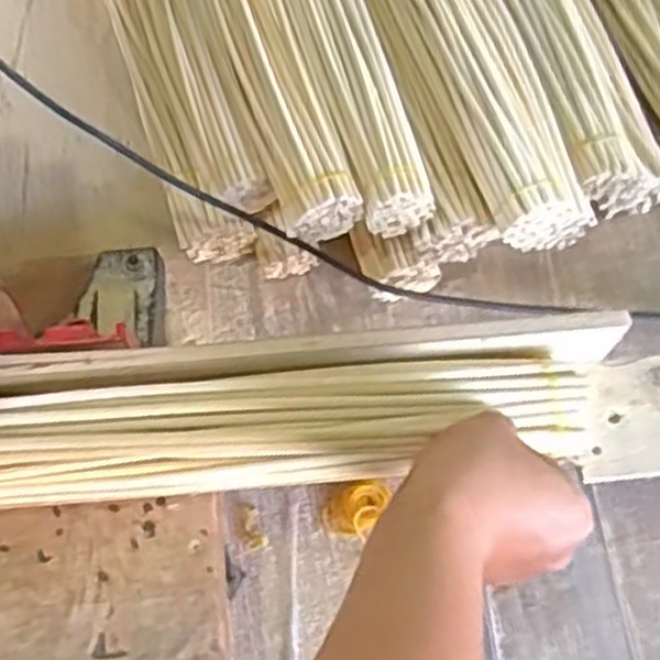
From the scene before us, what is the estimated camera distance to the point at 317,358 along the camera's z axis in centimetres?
51.7

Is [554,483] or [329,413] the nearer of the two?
[554,483]

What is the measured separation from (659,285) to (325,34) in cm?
36.6

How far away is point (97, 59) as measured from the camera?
887 millimetres

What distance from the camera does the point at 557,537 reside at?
426 mm

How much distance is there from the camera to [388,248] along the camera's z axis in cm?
68.8

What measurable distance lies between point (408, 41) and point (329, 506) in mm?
398

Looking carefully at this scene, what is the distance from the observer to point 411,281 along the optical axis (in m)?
0.718

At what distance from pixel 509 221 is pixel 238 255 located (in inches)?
9.55

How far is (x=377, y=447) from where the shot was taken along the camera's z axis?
511 mm

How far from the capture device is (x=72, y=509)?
534 mm

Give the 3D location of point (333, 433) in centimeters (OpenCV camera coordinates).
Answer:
(0.1, 6.1, 50.7)

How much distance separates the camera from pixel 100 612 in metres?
0.511

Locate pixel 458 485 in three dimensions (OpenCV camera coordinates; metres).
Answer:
(0.056, 0.069, 0.390)

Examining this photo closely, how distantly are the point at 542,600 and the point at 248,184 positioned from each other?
379 mm

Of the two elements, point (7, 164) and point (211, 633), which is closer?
point (211, 633)

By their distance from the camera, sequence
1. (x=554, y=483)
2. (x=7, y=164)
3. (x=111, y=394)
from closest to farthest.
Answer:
(x=554, y=483) < (x=111, y=394) < (x=7, y=164)

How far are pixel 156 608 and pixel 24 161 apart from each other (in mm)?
472

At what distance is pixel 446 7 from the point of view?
702 millimetres

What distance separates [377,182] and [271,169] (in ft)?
0.291

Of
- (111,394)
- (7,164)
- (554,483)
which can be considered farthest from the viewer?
(7,164)

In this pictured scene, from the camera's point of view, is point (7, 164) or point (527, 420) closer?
point (527, 420)

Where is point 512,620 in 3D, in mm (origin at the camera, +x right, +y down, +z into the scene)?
(129, 209, 639)
